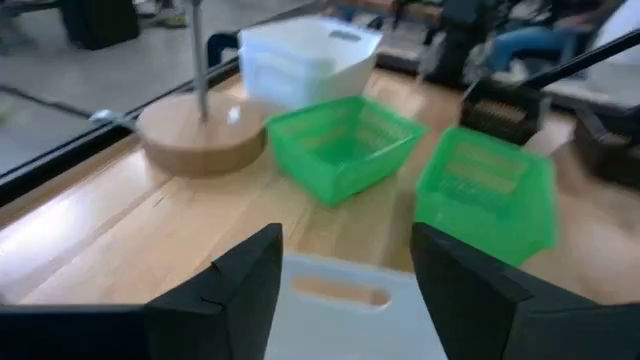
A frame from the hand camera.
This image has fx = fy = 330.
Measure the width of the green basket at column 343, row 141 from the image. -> About 167 mm.
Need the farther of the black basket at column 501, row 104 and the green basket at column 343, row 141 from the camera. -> The black basket is the farther one.
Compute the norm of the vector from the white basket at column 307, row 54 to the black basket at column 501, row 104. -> approx 359 mm
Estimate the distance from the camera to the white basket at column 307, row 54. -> It's about 400 mm away.
